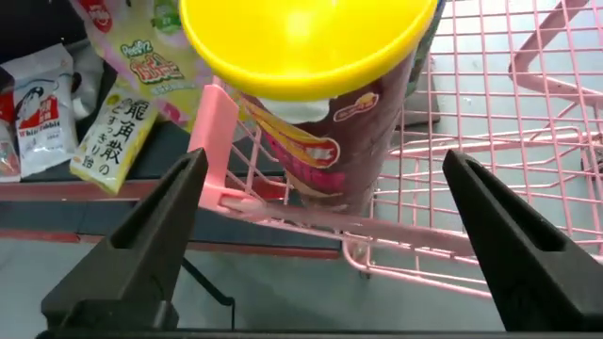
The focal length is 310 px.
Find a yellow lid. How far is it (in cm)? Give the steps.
Pixel: (294, 50)
Edge pixels: (197, 50), (412, 50)
Span in pixels = 412 - 197 = 215 px
True span ≈ 5.2 cm
Distance from the camera = focal length × true span / span in pixels = 310 × 5.2 / 215 = 7.5 cm
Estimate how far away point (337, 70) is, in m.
0.069
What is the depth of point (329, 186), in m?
0.149
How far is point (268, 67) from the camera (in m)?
0.072
